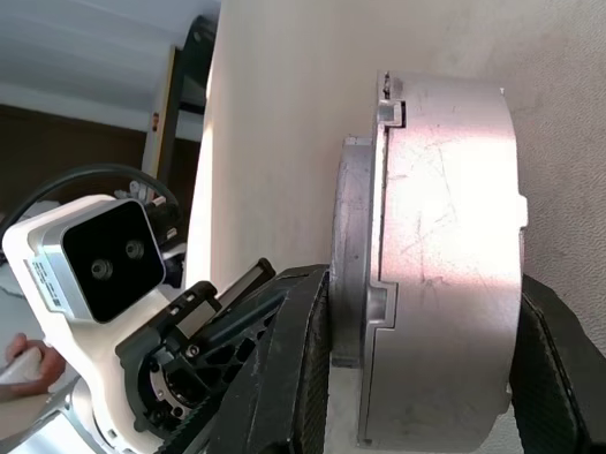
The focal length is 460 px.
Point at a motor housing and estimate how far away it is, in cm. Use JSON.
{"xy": [444, 286], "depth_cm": 7.6}
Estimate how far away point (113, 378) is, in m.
0.17
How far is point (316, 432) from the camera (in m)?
0.07
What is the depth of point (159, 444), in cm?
17.3
